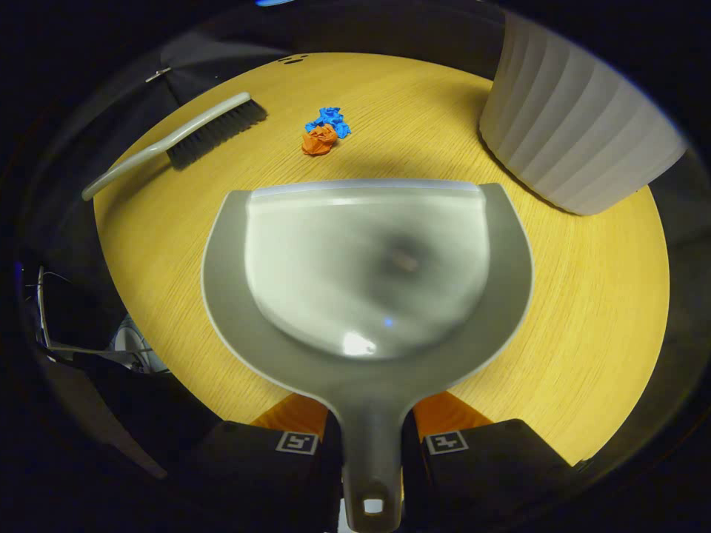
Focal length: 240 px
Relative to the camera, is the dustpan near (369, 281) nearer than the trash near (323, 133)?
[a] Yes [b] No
a
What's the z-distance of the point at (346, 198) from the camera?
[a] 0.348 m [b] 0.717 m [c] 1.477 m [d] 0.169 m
d
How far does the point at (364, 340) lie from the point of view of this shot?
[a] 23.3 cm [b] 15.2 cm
b
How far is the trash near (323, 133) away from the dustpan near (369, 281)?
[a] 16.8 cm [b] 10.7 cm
a
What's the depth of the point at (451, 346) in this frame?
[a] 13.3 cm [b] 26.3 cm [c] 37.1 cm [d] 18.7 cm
a
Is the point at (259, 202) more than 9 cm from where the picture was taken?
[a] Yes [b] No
a
